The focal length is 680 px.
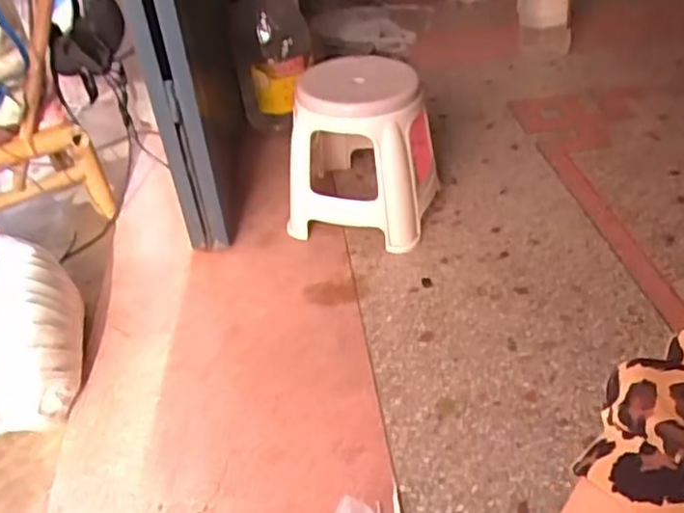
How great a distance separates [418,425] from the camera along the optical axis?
3.544 ft

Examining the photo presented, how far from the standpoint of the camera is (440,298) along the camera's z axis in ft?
4.412

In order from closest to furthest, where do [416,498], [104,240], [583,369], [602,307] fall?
[416,498]
[583,369]
[602,307]
[104,240]

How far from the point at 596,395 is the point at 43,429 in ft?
2.942

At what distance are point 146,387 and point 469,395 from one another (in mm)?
558

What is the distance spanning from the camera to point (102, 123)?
2065 mm

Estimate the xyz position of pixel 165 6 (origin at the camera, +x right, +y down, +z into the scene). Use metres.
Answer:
(-0.283, -0.403, 1.107)

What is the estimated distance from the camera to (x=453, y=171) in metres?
1.835

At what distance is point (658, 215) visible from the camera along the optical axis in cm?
151.3

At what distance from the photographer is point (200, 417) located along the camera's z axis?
1.130 meters

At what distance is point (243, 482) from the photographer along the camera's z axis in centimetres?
101.8

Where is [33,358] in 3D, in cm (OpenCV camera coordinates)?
(-48.7, 16.1, 110.1)

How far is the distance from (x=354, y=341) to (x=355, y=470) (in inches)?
11.00

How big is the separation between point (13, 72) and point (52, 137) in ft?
0.614

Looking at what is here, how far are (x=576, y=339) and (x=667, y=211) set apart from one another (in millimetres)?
536

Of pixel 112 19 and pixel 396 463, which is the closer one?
pixel 396 463

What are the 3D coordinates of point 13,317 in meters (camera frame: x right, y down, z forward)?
(-0.525, 0.098, 1.117)

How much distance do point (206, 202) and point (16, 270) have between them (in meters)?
0.383

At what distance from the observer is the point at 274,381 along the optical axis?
3.839 ft

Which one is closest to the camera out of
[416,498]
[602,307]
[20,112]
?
[416,498]

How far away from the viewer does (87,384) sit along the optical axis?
1.208 m

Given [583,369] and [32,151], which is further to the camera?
[32,151]

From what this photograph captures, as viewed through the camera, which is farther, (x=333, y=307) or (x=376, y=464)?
(x=333, y=307)
